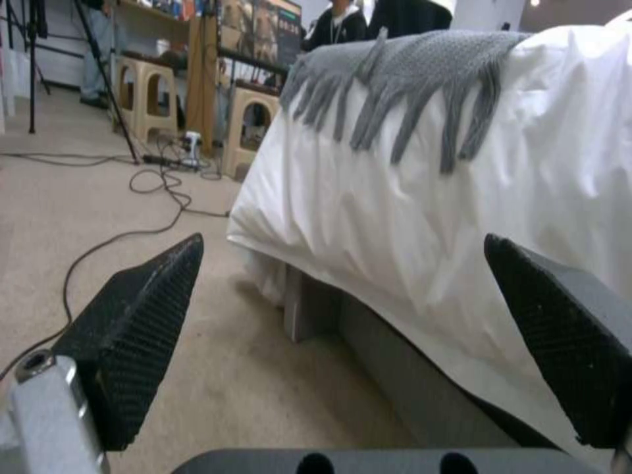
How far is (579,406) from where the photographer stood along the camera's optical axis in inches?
3.22

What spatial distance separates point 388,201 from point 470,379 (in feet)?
0.651

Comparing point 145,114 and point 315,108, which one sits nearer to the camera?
point 315,108

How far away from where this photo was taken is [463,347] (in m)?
0.366

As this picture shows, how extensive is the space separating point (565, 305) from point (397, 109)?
41.3 cm

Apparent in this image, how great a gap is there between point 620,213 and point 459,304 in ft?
0.500

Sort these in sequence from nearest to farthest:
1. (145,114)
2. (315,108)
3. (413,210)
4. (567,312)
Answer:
1. (567,312)
2. (413,210)
3. (315,108)
4. (145,114)

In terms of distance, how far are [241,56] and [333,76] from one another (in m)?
1.644

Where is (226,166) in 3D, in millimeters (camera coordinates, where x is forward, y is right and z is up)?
(2139, -594, 362)

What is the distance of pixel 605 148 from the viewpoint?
0.896 feet

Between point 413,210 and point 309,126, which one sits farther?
point 309,126

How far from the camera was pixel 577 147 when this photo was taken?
288 mm

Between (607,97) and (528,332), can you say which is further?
(607,97)

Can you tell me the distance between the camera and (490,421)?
0.419 metres

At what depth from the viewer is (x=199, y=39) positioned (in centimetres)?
234.6

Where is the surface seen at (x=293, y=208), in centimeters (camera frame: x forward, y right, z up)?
(61.3, -4.1, 4.4)

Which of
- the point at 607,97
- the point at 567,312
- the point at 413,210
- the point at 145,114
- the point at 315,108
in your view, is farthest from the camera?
the point at 145,114

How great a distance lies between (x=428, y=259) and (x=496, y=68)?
18.0 centimetres

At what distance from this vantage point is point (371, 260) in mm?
481

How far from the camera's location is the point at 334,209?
54.0 cm

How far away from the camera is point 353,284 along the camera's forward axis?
0.539 meters

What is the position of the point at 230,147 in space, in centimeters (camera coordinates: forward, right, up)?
(209.0, -55.0, 45.0)

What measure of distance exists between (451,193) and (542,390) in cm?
17.7
